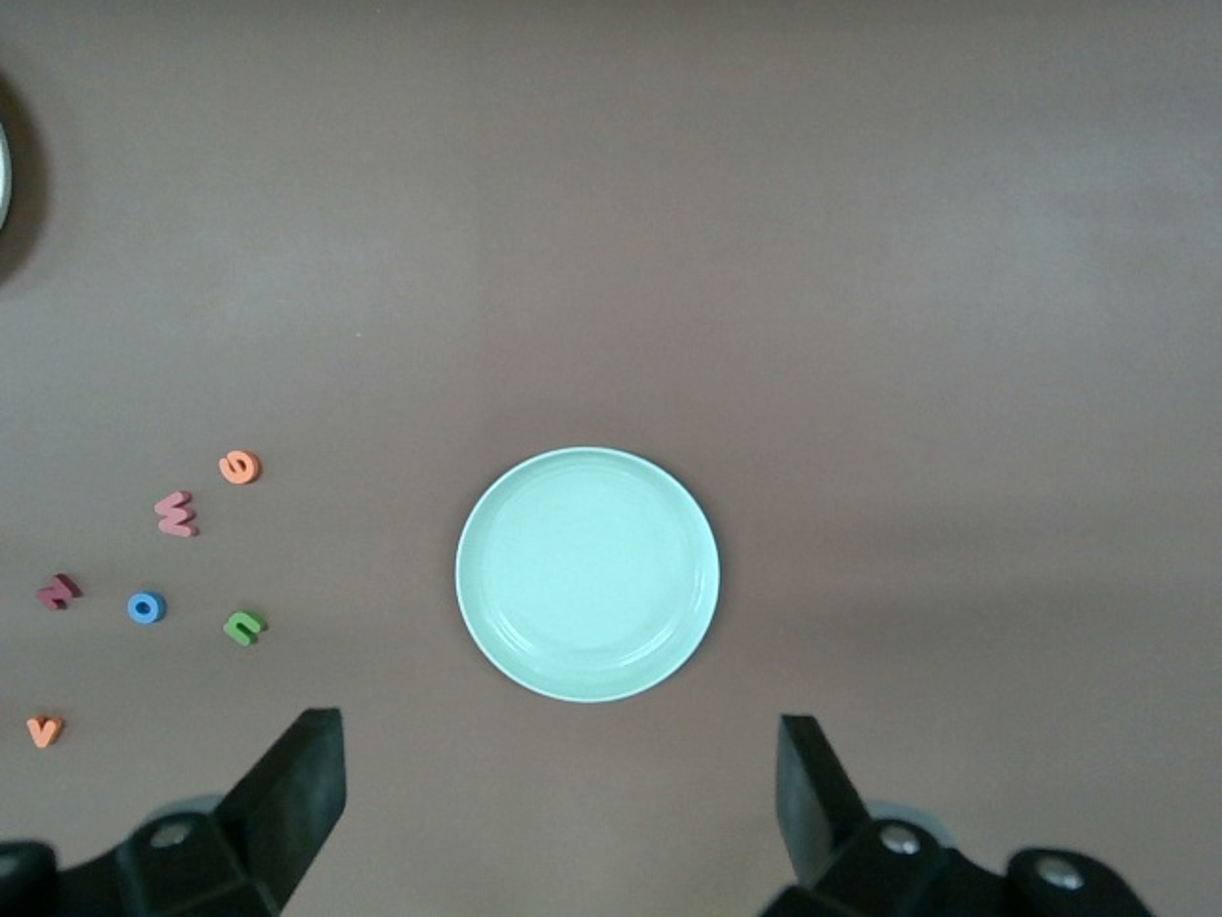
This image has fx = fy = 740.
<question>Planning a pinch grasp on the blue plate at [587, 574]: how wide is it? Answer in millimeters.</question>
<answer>199 millimeters</answer>
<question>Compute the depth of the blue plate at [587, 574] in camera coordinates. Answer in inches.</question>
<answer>22.7 inches</answer>
